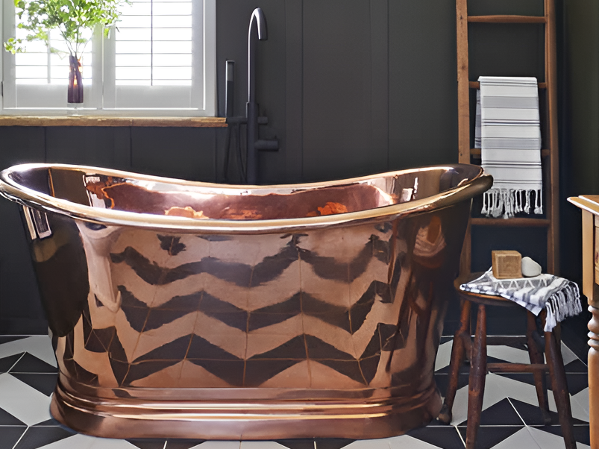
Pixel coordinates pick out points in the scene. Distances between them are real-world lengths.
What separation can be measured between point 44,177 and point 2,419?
0.88 m

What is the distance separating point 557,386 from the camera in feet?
6.39

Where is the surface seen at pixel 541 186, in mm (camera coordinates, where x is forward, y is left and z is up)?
(2876, -1006, 160)

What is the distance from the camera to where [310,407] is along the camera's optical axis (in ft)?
6.82

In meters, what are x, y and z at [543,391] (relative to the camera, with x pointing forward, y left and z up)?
(2.18, -0.77, -0.53)

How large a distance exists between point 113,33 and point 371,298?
6.24ft

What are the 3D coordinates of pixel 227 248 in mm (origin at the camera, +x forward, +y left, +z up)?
(1943, 207, -69)

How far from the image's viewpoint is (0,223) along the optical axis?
3016 millimetres

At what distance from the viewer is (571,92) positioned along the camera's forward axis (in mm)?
2964

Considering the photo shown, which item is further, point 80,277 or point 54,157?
point 54,157

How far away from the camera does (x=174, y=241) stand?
6.32ft

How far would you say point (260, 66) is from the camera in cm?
304

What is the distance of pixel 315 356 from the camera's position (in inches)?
80.2

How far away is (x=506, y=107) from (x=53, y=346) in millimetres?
2016

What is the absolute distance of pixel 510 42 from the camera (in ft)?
9.99

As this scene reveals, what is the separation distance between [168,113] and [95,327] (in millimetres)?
1381

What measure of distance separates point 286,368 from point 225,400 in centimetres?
21

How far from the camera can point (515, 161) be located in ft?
9.44

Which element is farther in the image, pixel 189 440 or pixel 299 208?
pixel 299 208

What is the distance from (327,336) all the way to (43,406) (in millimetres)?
1006

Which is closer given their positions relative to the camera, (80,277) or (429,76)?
(80,277)
